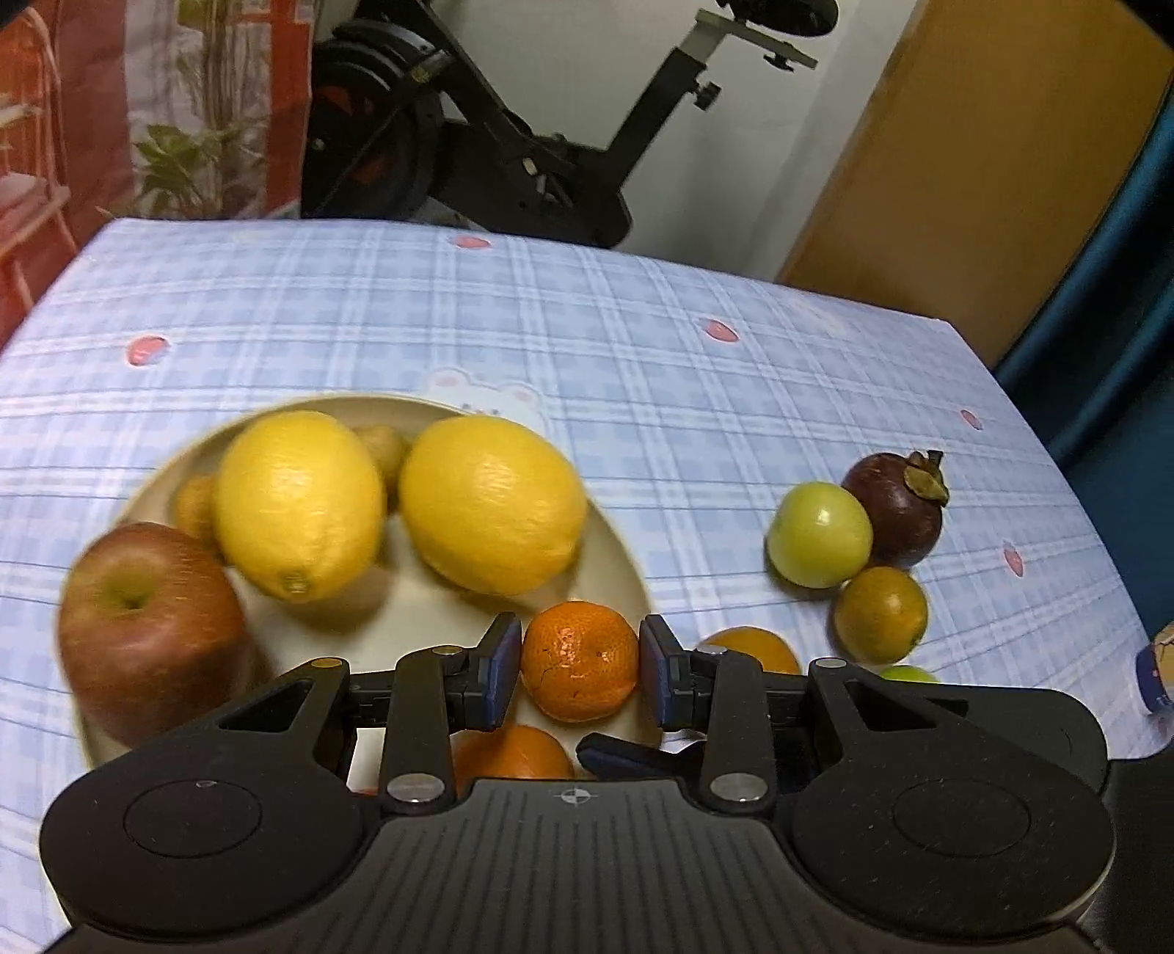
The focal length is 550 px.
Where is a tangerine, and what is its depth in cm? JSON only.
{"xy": [580, 650], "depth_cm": 13.6}
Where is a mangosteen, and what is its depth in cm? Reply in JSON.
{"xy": [899, 507], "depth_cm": 22.1}
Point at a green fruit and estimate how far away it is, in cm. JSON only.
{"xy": [819, 534], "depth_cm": 20.9}
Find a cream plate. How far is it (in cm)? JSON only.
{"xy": [624, 566], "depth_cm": 18.9}
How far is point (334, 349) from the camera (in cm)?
24.8
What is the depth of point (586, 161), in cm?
83.1
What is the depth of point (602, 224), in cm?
92.3
